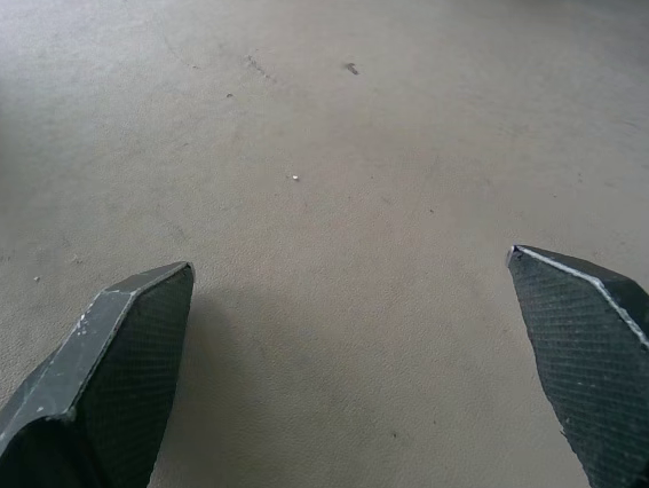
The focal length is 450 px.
the spot at pixel (355, 101) farther than the spot at pixel (610, 277) by	0.092 meters
the spot at pixel (389, 172) farther than the spot at pixel (97, 344) by	0.078 meters
the spot at pixel (514, 158) farther than the spot at pixel (380, 472) by	0.072 meters
the spot at pixel (97, 344) to the spot at pixel (437, 402) straight line	0.068 meters
